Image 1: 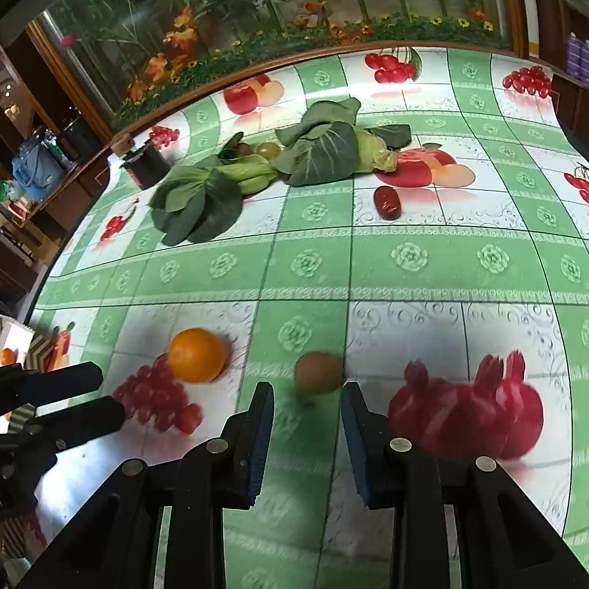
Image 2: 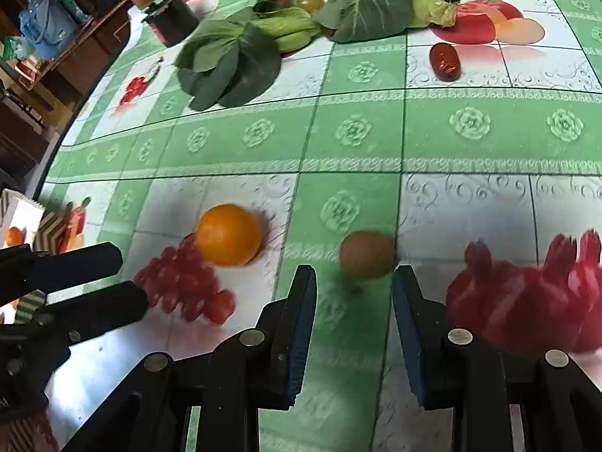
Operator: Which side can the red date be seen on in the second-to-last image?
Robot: Right
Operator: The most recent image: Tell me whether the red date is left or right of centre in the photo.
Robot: Right
